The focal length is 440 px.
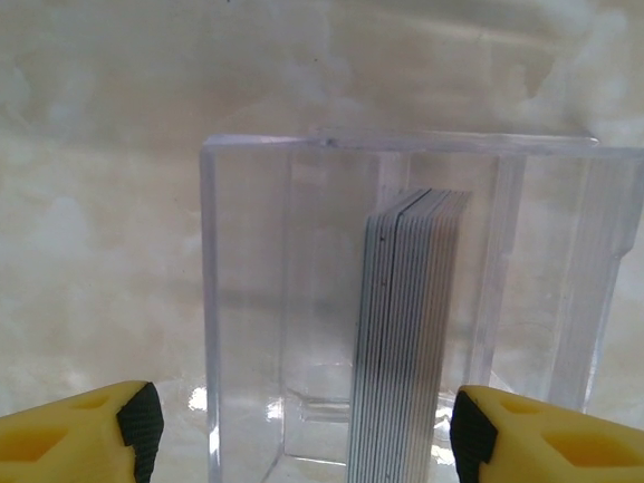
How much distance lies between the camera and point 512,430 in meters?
0.07

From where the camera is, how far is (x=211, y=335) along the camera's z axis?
159mm

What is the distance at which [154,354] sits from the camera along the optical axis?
161 millimetres

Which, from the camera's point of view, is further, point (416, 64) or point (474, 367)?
point (474, 367)

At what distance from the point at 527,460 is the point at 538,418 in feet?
0.04

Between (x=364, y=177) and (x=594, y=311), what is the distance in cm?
9.8

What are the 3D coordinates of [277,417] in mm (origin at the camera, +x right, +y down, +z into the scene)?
(-17, 68, 169)

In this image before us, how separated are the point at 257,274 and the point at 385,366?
0.07m

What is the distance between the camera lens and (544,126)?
0.15 metres

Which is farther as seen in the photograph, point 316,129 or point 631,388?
point 631,388

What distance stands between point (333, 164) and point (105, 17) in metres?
0.09

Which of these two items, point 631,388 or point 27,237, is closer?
point 27,237

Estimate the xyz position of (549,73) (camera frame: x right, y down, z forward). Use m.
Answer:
(0.072, -0.053, 0.142)

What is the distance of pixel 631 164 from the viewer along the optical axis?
0.15m

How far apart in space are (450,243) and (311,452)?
125 mm

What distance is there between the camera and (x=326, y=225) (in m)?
0.15

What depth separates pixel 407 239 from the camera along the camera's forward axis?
8.3 centimetres

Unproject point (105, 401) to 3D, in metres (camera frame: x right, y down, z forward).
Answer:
(-0.040, 0.029, 0.078)

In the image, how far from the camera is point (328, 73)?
0.14 meters

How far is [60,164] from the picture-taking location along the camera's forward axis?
0.14 m

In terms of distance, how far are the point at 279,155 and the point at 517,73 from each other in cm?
8.0
